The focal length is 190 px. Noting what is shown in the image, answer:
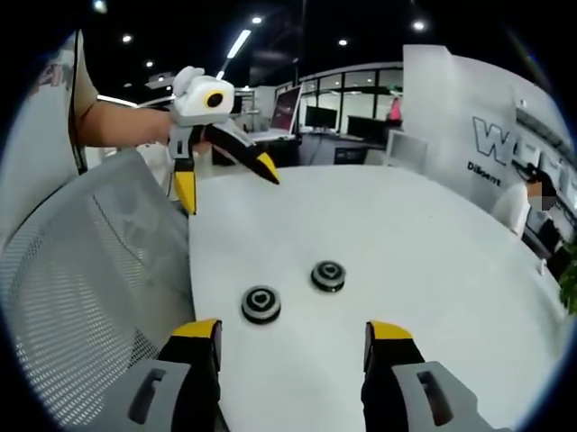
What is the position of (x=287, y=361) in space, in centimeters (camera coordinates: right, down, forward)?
(-0.4, 12.6, 15.0)

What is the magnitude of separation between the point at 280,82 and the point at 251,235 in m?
4.820

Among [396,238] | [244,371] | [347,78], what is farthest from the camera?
[347,78]

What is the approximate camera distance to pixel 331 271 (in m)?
0.232

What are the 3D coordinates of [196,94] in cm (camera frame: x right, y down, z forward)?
(-11.0, -15.7, 16.2)

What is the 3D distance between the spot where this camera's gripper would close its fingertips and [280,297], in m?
0.096

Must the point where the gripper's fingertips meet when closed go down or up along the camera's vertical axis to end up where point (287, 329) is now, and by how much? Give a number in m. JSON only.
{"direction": "down", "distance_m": 0.044}

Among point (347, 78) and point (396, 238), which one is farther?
point (347, 78)

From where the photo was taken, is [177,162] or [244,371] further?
[177,162]

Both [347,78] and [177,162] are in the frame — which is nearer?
[177,162]

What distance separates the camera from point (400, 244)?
12.76 inches

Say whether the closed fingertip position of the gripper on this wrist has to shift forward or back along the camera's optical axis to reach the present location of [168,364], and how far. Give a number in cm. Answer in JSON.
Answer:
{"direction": "back", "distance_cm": 7.5}

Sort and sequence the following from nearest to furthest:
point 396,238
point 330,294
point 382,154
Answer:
point 330,294, point 396,238, point 382,154

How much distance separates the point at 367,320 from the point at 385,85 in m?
3.698

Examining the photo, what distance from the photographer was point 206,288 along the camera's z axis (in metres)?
0.217

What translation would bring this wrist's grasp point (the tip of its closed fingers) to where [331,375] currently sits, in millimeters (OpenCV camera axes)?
(34, 76, 11)

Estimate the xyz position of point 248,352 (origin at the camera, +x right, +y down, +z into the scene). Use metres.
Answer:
(-0.041, 0.120, 0.154)

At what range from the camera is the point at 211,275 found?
0.774 ft

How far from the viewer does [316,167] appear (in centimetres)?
73.4

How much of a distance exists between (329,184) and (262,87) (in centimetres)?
462.0

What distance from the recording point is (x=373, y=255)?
29.3 cm

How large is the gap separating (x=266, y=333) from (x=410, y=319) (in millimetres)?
176

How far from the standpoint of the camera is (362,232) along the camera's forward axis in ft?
1.143

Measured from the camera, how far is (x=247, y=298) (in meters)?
0.191

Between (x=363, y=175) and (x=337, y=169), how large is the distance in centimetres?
11.1

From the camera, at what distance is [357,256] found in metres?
0.288

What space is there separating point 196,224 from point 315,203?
26.8 cm
